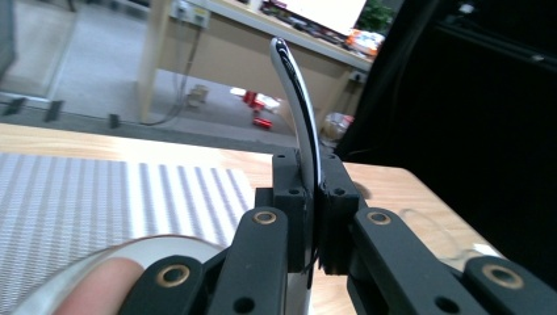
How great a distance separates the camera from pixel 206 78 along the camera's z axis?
1.551 meters

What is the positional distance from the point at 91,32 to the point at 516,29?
110.63 inches

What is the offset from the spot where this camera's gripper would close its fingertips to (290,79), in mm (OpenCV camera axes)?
(-6, -31, -27)

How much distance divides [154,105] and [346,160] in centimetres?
124.1

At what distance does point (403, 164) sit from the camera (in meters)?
1.507

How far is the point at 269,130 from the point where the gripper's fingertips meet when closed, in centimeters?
210.3

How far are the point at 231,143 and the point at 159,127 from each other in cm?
43.5

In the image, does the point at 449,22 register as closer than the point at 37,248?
No

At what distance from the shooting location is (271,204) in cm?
8.6

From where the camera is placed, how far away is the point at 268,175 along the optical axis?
0.441 meters

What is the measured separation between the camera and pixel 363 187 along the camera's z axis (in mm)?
541

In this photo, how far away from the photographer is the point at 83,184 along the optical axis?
0.936 feet

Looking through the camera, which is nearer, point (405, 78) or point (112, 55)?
point (405, 78)

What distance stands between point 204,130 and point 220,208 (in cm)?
154.2

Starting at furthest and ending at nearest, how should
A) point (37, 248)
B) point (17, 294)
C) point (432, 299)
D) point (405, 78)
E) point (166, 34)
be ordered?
point (405, 78) > point (166, 34) > point (37, 248) > point (17, 294) > point (432, 299)

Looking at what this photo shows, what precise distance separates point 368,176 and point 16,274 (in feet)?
1.764

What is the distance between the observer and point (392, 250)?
0.201 feet

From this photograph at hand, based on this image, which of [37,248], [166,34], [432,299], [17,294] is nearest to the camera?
[432,299]

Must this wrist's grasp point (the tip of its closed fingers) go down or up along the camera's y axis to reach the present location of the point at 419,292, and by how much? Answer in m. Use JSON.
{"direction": "down", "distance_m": 0.017}

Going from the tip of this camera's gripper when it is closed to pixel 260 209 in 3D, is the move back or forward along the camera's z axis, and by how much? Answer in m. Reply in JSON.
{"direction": "back", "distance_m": 0.037}

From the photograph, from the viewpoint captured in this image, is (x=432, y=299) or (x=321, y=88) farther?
(x=321, y=88)

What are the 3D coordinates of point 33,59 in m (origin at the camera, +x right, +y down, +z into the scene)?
(-1.421, -0.568, 1.643)

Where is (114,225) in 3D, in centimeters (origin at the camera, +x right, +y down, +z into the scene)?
(-15.2, 6.3, 26.3)

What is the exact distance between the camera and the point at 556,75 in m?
1.030

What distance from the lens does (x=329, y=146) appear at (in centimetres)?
231.2

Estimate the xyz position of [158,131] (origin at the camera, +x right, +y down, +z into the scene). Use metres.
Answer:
(-0.665, -0.141, 1.578)

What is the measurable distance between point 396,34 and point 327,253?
1616mm
